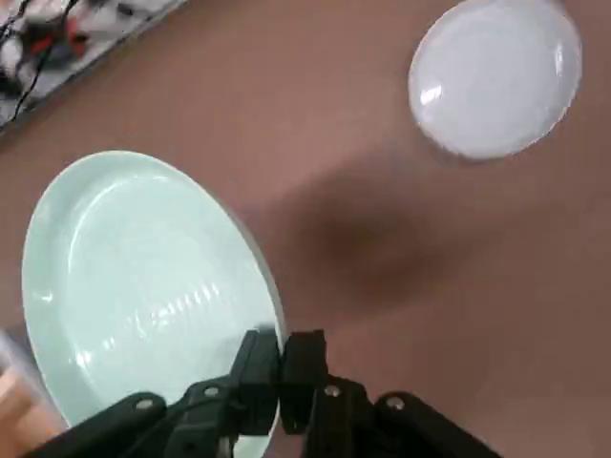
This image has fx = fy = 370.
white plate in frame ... yes
